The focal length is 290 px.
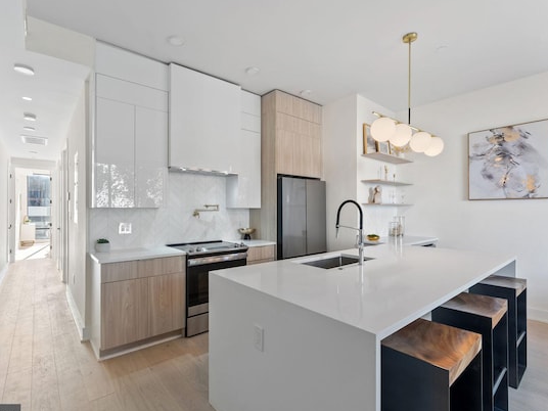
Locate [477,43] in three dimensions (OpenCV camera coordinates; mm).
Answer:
(1915, -1519, 2710)

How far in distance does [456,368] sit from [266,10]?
2.56m

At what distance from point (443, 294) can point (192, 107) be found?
2.89 metres

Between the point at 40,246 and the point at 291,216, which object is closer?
the point at 291,216

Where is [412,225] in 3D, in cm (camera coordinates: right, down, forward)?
(217, 31, 448)

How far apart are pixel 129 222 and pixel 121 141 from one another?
0.83m

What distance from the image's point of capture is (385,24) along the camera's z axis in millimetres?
2414

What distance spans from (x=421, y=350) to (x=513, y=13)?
2726mm

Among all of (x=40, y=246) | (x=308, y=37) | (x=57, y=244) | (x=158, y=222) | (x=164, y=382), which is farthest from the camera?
(x=40, y=246)

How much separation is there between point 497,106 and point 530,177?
0.98 meters

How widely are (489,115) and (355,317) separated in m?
3.96

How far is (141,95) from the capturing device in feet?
9.42

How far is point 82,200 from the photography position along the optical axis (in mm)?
2956

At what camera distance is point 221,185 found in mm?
3789

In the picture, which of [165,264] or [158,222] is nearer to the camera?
[165,264]

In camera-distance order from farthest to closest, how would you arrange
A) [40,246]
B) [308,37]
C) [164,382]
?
[40,246], [308,37], [164,382]

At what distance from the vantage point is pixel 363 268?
1936mm

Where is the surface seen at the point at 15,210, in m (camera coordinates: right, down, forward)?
(-6.54, 0.12, 7.40)

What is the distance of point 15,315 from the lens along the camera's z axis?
135 inches

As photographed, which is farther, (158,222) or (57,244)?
(57,244)

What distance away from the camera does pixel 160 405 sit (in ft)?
6.17

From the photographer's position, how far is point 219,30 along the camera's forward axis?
8.22ft

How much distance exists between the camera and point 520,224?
3.46 meters
